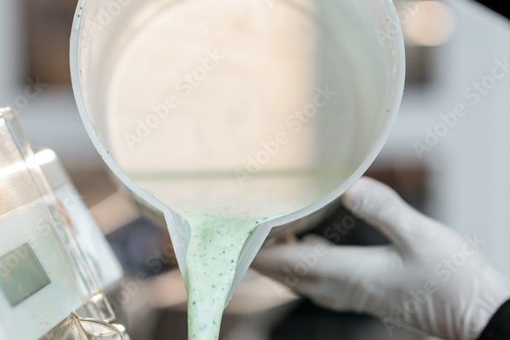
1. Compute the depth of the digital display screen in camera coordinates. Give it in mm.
573
